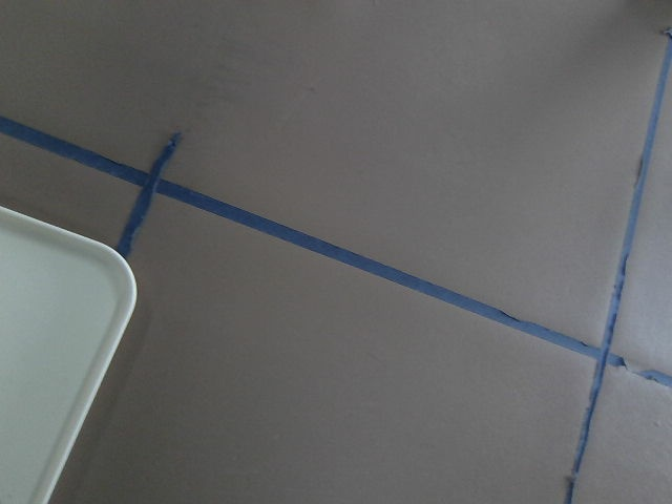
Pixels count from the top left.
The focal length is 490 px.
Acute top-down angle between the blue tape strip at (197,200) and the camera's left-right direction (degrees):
19
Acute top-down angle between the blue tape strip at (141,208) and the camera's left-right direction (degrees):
69
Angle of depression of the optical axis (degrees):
72
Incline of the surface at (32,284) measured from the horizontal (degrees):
0
